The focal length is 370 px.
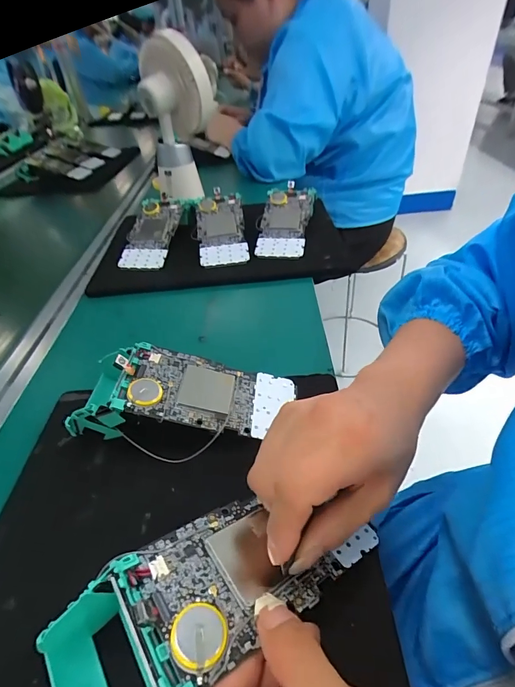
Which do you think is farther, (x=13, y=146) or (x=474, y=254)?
(x=13, y=146)

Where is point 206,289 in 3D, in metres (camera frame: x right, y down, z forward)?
(-0.064, -0.069, 0.466)

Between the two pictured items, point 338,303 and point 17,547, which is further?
point 338,303

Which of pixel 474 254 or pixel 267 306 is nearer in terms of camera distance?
pixel 474 254

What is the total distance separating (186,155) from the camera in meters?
0.67

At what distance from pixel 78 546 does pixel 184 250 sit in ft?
1.28

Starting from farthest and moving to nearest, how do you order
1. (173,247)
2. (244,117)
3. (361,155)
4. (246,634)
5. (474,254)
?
(244,117) > (361,155) > (173,247) > (474,254) > (246,634)

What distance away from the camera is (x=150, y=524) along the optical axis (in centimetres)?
23.8

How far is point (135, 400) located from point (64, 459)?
7.8cm

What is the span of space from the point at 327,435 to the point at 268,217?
426 millimetres

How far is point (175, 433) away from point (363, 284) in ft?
4.55

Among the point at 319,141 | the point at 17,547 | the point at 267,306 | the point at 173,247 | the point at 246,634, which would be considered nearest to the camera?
the point at 246,634

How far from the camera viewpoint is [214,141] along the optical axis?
3.047ft

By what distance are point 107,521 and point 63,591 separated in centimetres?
4.2

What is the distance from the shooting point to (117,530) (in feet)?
0.78

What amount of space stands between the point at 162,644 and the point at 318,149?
0.89m

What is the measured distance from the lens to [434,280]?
0.29m

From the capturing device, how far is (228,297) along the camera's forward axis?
46.4 cm

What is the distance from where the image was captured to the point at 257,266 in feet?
1.60

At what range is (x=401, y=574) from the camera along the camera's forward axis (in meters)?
0.28

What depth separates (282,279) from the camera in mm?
471

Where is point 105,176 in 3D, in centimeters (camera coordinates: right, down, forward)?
(-41.9, -45.9, 101.8)

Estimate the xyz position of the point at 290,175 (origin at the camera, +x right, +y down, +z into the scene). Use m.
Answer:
(0.074, -0.371, 0.818)
